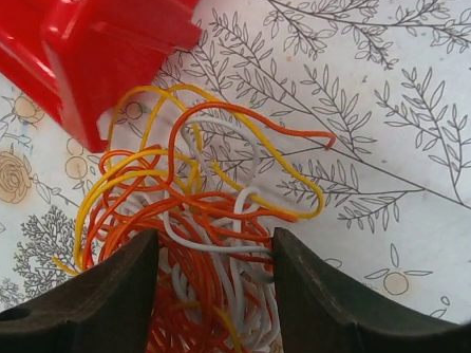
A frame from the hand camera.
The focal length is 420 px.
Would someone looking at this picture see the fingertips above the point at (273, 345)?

Yes.

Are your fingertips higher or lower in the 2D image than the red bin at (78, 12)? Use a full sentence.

The fingertips are lower in the 2D image.

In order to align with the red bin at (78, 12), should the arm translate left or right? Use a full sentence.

To bring the tool in line with the red bin, nudge it left.

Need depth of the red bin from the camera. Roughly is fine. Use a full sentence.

The camera sees the red bin at a depth of 10 centimeters.

